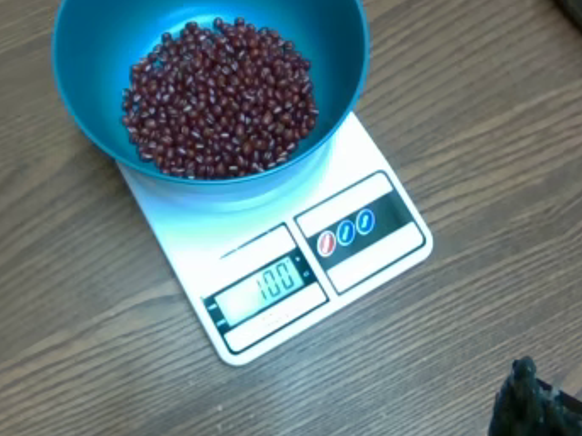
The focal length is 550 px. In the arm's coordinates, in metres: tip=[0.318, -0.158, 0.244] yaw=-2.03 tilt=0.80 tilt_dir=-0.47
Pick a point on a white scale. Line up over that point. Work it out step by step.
White scale: pixel (284, 245)
Spot straight below the gripper: (234, 402)
Gap right in the image ≈ 0.030 m
Gap up in the image ≈ 0.092 m
Image right, in the arm's axes = (cos(yaw), sin(yaw)) = (cos(-2.03), sin(-2.03)) = (-0.443, -0.896)
Image up, in the arm's axes = (-sin(yaw), cos(yaw)) = (0.896, -0.443)
Move = gap right × image right + gap up × image up = 0.030 × (-0.443, -0.896) + 0.092 × (0.896, -0.443) = (0.069, -0.068) m
Goal = tip + move = (0.318, -0.158) + (0.069, -0.068) = (0.387, -0.226) m
Distance to move = √(0.069² + (-0.068)²) = 0.097 m
Lined up before moving (within 0.02 m)? 0.097 ≥ 0.02, so no
